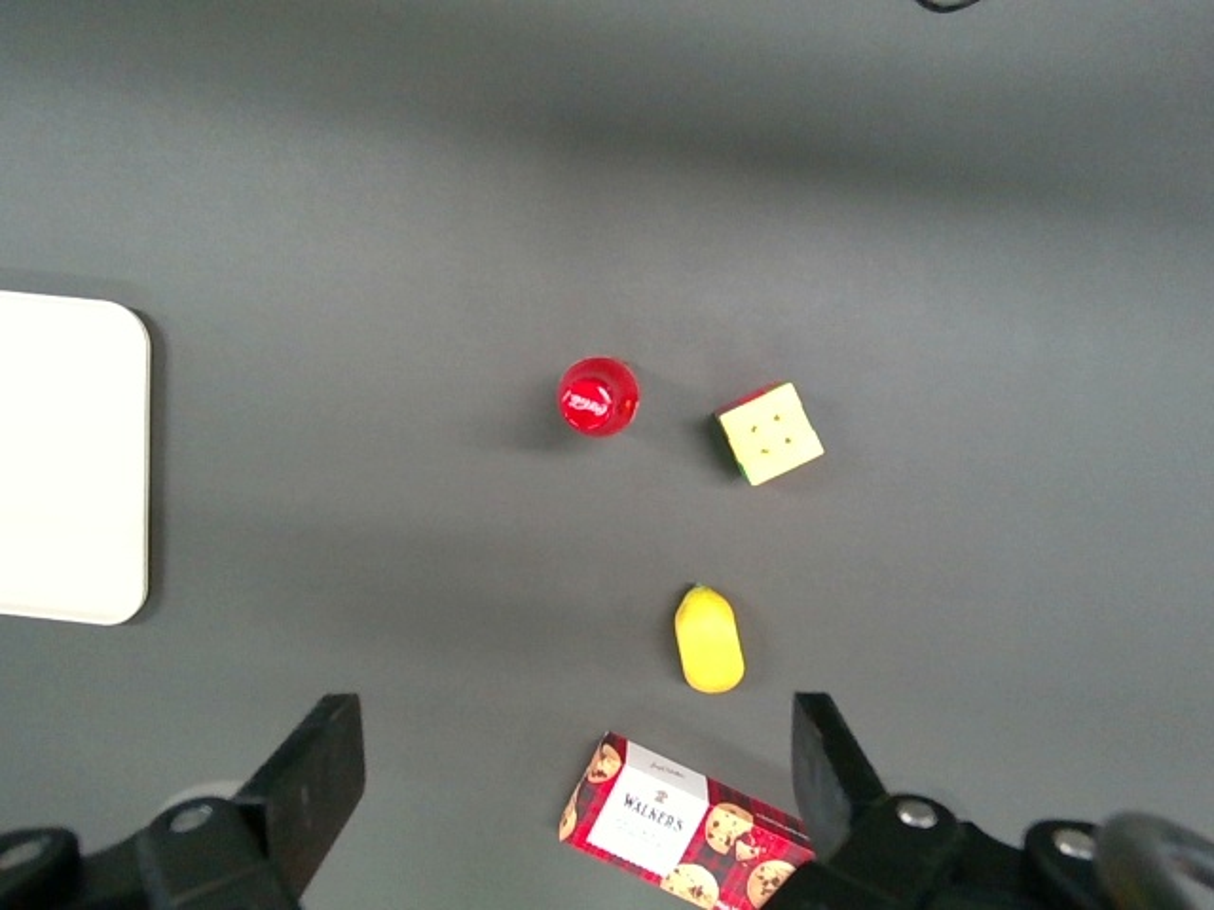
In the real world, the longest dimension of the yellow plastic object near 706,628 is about 7.8 cm.
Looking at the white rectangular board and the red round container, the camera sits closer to the red round container.
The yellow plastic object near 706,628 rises 4.9 cm from the table.
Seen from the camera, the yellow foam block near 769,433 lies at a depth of 51.1 cm.
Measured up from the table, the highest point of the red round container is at 14.9 cm.
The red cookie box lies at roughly 53.7 cm from the camera.
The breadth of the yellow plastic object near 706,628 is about 4.2 cm.
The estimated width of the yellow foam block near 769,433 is 5.5 cm.
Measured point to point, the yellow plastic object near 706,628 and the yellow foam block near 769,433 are 14.5 cm apart.
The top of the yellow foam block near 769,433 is 4.0 cm above the table.
